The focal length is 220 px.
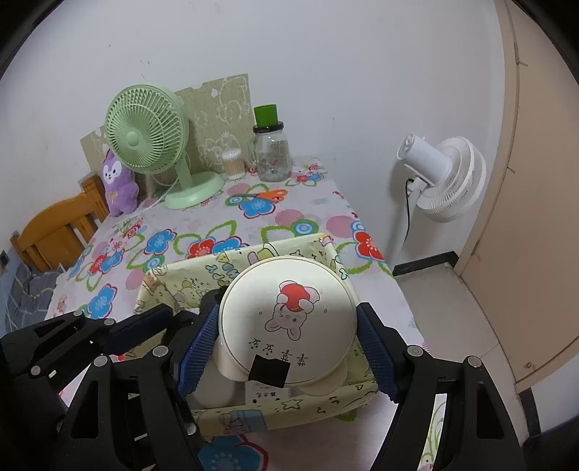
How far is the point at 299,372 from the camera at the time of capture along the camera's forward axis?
0.094 m

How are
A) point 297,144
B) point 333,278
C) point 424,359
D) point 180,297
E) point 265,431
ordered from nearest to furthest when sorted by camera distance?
point 424,359 < point 333,278 < point 265,431 < point 180,297 < point 297,144

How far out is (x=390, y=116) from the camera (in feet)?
1.837

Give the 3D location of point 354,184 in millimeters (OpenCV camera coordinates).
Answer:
(230, -218, 717)

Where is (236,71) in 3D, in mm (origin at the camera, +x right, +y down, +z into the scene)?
(-136, -466, 439)

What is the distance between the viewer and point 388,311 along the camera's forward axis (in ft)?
0.808

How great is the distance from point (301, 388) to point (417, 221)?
3.409 ft

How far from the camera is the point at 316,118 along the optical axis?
55.9 centimetres

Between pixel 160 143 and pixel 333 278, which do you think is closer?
pixel 333 278

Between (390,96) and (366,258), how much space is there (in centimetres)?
55.9

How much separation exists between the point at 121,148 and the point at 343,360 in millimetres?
535

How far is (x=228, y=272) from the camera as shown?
218 mm

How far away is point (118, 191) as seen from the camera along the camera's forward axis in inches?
19.31

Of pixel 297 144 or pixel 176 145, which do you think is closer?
pixel 176 145

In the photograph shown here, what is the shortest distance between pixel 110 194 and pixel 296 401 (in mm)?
697

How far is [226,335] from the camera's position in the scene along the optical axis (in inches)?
4.13

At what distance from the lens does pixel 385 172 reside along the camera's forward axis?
0.696 metres

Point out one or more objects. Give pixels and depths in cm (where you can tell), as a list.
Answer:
- flowered tablecloth [188,239]: 39.8 cm
- cotton-swab jar [233,165]: 54.7 cm
- wooden chair [58,232]
- green desk fan [152,134]: 33.1 cm
- purple plush [118,183]: 48.3 cm
- white floor fan [442,178]: 50.1 cm
